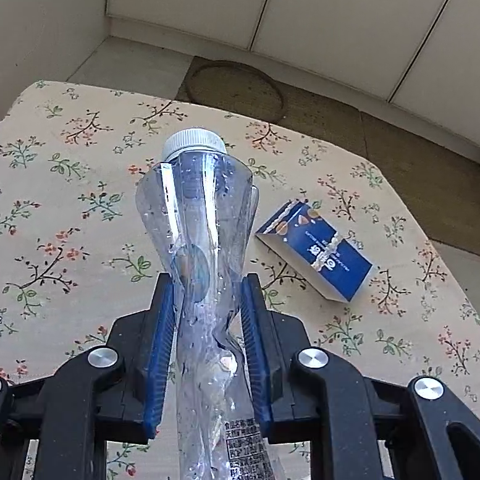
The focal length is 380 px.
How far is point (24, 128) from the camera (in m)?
0.380
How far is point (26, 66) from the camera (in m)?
0.644
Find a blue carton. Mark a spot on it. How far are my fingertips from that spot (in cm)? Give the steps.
Where the fingertips would meet: at (209, 293), depth ≈ 13.1 cm
Blue carton: at (298, 233), depth ≈ 34.0 cm
Ahead = object depth - fingertip depth = 34.0 - 13.1 = 20.9 cm
Right of the fingertips ≈ 8.0 cm
Down from the fingertips ≈ 0.2 cm
Distance = sqrt(ahead^2 + right^2 + down^2) = sqrt(20.9^2 + 8.0^2 + 0.2^2) = 22.4 cm
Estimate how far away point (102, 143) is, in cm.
38.1
